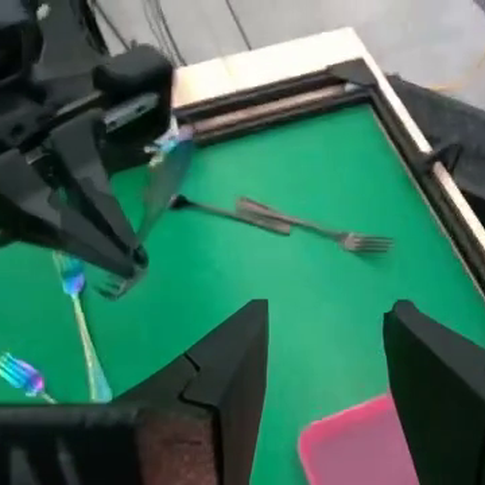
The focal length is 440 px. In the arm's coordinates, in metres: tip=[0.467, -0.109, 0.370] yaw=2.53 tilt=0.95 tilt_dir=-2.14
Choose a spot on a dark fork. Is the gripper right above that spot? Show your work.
Dark fork: pixel (299, 225)
Where the gripper would land: (315, 477)
Gap right in the image ≈ -0.010 m
Gap up in the image ≈ 0.279 m
Image right, in the arm's axes = (cos(yaw), sin(yaw)) = (cos(2.53), sin(2.53)) = (-0.819, 0.574)
Image up, in the arm's axes = (-sin(yaw), cos(yaw)) = (-0.574, -0.819)
Move = gap right × image right + gap up × image up = -0.010 × (-0.819, 0.574) + 0.279 × (-0.574, -0.819) = (-0.152, -0.234) m
Target = tip + move = (0.467, -0.109) + (-0.152, -0.234) = (0.315, -0.343) m
Distance to move = √((-0.152)² + (-0.234)²) = 0.279 m
Lined up (within 0.02 m)? 0.279 ≥ 0.02, so no
